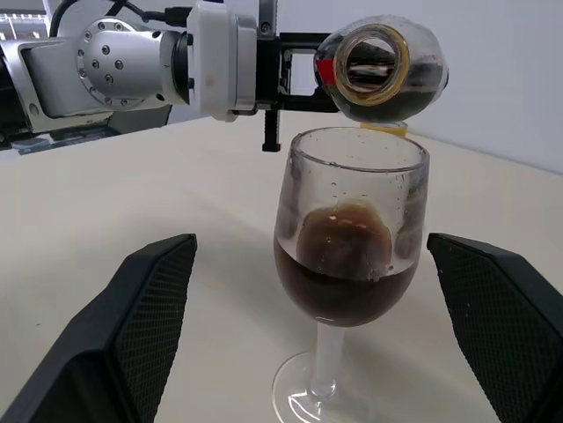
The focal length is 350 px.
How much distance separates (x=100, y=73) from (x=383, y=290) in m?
0.23

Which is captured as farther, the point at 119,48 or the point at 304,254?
the point at 119,48

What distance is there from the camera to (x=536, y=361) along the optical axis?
0.203ft

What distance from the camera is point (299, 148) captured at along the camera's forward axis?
165mm

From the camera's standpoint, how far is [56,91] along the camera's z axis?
9.63 inches

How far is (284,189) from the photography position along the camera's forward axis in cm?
17.4

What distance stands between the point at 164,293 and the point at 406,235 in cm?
12.0

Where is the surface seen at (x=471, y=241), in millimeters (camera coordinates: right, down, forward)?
(50, 7, 89)

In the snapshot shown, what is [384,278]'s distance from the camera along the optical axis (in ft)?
0.53

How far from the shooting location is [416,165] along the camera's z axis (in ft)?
0.51

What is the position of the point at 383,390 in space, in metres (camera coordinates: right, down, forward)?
(0.077, 0.127, 0.247)

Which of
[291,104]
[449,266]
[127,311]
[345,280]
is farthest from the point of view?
[291,104]

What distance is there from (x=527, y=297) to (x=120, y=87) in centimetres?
26.0

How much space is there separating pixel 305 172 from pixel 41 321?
274 mm

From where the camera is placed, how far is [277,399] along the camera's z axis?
239 millimetres

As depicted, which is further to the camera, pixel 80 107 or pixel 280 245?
pixel 80 107

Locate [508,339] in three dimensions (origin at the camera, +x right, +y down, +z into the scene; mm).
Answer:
(47, 25, 69)

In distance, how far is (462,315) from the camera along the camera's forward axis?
0.09m

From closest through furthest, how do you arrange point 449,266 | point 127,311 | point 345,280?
point 127,311 → point 449,266 → point 345,280

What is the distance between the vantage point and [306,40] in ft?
0.71

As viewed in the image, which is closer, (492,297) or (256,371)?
(492,297)

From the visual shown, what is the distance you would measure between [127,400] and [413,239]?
0.14m

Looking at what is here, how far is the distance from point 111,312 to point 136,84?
8.66 inches
